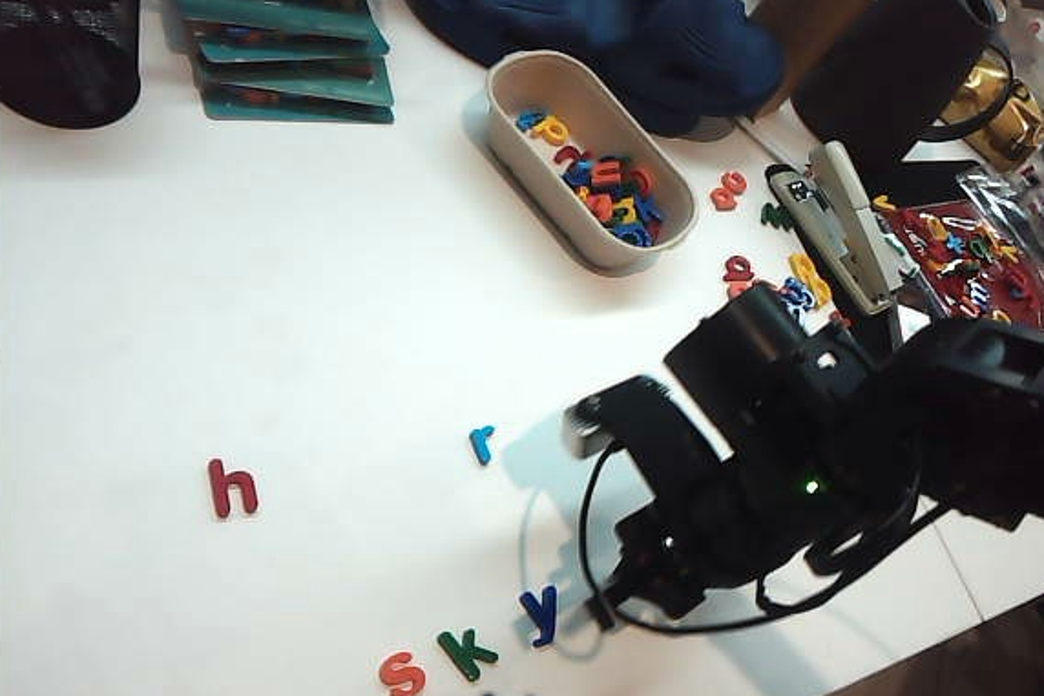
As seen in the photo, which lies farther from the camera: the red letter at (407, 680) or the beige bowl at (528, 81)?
the beige bowl
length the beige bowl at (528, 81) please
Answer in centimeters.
Probably 18.7 cm.
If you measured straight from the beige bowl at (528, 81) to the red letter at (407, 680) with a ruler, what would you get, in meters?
Looks like 0.458 m.
